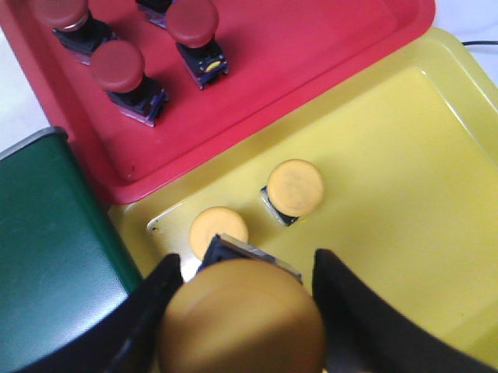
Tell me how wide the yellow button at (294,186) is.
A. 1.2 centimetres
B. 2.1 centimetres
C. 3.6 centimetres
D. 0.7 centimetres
C
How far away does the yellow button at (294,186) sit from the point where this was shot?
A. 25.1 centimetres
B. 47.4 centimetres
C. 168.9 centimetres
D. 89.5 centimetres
A
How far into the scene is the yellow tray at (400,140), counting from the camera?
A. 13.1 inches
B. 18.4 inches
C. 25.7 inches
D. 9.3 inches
A
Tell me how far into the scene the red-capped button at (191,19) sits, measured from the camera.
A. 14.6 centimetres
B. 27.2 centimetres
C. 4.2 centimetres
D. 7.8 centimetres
B
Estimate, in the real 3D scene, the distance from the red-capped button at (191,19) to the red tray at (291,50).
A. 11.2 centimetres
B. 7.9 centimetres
A
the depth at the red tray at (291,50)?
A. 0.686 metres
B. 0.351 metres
B
